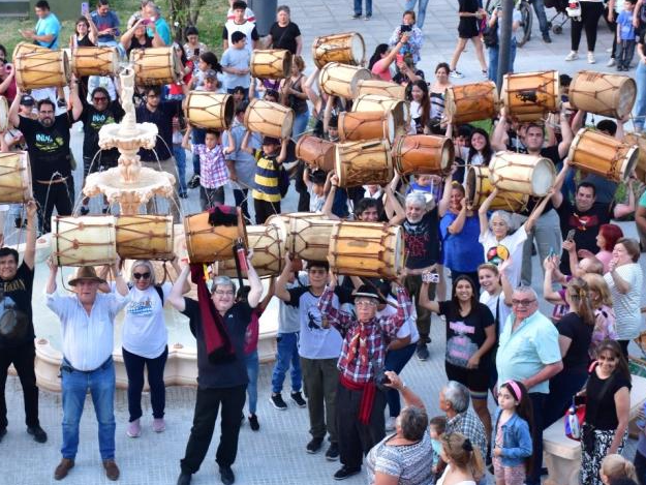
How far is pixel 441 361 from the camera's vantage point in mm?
11329

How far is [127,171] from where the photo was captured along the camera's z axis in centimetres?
1160

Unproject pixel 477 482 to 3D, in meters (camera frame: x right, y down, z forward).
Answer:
(0.89, 1.39, 7.92)

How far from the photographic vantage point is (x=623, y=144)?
1087 cm

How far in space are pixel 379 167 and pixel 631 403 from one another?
2.60 metres

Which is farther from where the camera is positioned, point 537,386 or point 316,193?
point 316,193

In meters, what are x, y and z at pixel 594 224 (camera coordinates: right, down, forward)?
(2.24, -0.15, 11.29)

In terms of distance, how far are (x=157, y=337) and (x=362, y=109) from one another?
314 centimetres

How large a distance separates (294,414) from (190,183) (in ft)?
17.4

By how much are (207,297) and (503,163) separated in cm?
289

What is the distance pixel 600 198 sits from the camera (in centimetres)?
1165

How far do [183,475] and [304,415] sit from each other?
1.37 metres

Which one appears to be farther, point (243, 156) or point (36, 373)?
point (243, 156)

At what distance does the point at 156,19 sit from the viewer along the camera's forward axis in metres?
17.6

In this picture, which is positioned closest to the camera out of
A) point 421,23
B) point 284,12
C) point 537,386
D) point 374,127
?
point 537,386

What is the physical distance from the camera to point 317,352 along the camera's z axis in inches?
375

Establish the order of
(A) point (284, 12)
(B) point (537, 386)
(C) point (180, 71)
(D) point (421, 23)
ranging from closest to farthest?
1. (B) point (537, 386)
2. (C) point (180, 71)
3. (A) point (284, 12)
4. (D) point (421, 23)

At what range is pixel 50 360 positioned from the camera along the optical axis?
1058 cm

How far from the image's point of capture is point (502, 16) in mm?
15570

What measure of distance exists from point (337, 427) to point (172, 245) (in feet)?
5.61

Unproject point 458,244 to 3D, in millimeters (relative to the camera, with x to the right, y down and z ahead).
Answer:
(1110, 17, 11182)

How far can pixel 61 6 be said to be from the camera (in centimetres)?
2357

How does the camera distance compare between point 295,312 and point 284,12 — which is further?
point 284,12
